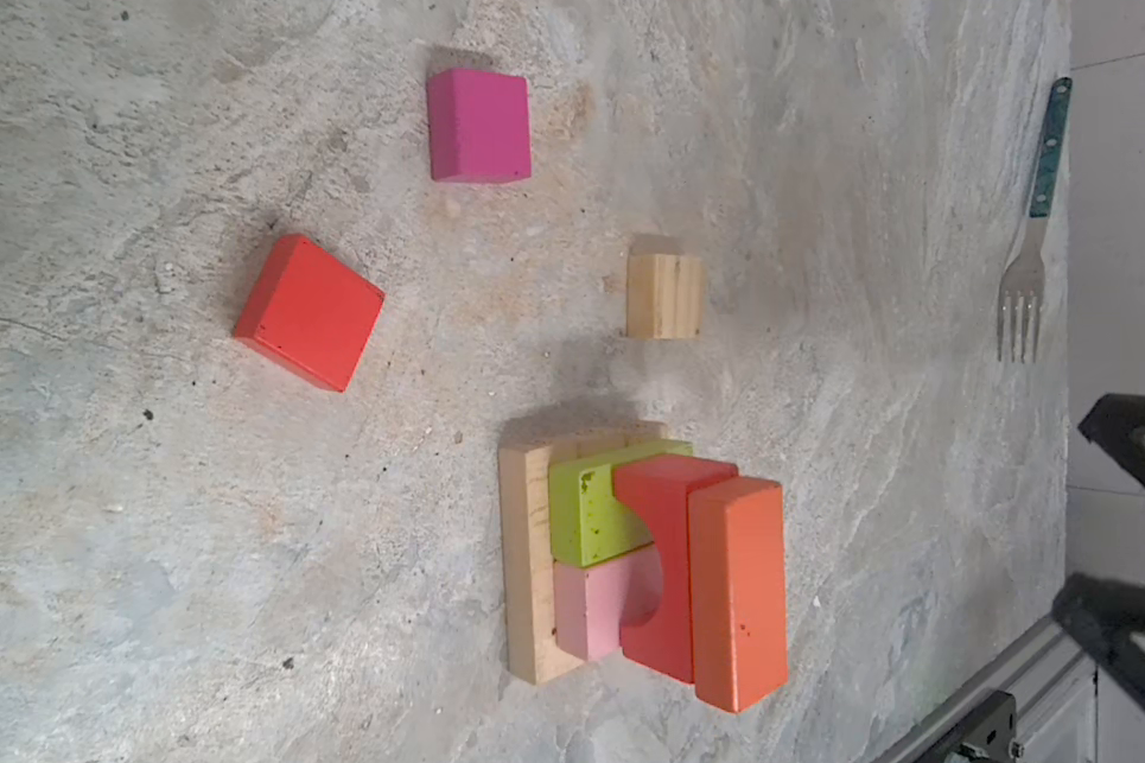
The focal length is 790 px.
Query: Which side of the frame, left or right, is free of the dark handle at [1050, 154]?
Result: Left
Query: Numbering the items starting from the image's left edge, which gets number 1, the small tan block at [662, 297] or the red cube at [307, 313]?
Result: The red cube
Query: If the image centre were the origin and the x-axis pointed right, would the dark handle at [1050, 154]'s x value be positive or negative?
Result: Positive
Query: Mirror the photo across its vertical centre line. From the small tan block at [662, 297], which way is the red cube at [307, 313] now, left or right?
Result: Right
